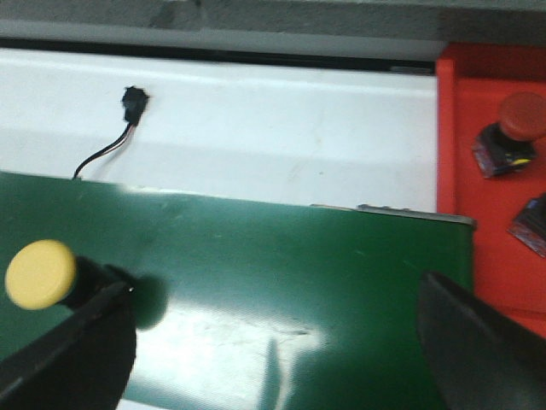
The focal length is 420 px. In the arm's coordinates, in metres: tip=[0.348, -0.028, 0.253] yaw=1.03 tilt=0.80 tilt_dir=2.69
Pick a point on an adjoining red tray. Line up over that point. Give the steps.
Adjoining red tray: pixel (479, 74)
Spot straight below the gripper: (305, 356)
Gap right in the picture: about 0.169 m
Gap up in the picture: about 0.243 m
Picture right, in the arm's axes = (cos(yaw), sin(yaw)) = (cos(1.03), sin(1.03)) = (0.515, 0.857)
Picture up, in the arm's axes = (-sin(yaw), cos(yaw)) = (-0.857, 0.515)
Move = gap right * picture right + gap up * picture up = 0.169 * (0.515, 0.857) + 0.243 * (-0.857, 0.515) = (-0.121, 0.270) m
Goal = tip + move = (0.348, -0.028) + (-0.121, 0.270) = (0.227, 0.242) m
Distance to move = sqrt((-0.121)^2 + 0.270^2) = 0.296 m
Already lined up (within 0.02 m)? 0.296 >= 0.02, so no
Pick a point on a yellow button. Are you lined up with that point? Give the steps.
Yellow button: pixel (40, 275)
Spot straight below the gripper: (305, 356)
Gap right in the picture: about -0.126 m
Gap up in the picture: about 0.034 m
Picture right, in the arm's axes = (cos(yaw), sin(yaw)) = (cos(1.03), sin(1.03)) = (0.515, 0.857)
Picture up, in the arm's axes = (-sin(yaw), cos(yaw)) = (-0.857, 0.515)
Move = gap right * picture right + gap up * picture up = -0.126 * (0.515, 0.857) + 0.034 * (-0.857, 0.515) = (-0.094, -0.090) m
Goal = tip + move = (0.348, -0.028) + (-0.094, -0.090) = (0.254, -0.118) m
Distance to move = sqrt((-0.094)^2 + (-0.090)^2) = 0.130 m
Lined up (within 0.02 m)? 0.130 >= 0.02, so no
